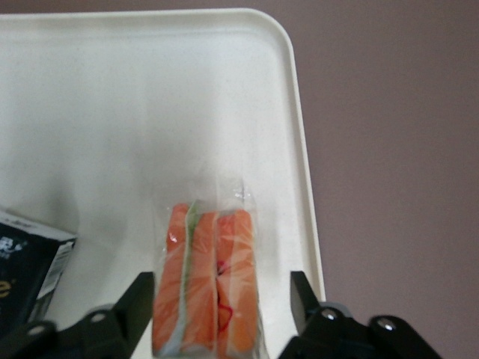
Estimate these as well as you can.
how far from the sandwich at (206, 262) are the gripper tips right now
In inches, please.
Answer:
0.8
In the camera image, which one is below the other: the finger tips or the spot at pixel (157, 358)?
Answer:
the spot at pixel (157, 358)
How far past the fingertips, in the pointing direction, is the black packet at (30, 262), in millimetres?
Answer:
7
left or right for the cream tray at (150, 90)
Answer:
left
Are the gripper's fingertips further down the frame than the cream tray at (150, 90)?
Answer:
yes
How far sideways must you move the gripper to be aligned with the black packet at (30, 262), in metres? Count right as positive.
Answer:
-0.111
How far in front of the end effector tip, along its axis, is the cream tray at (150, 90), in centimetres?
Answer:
6.6
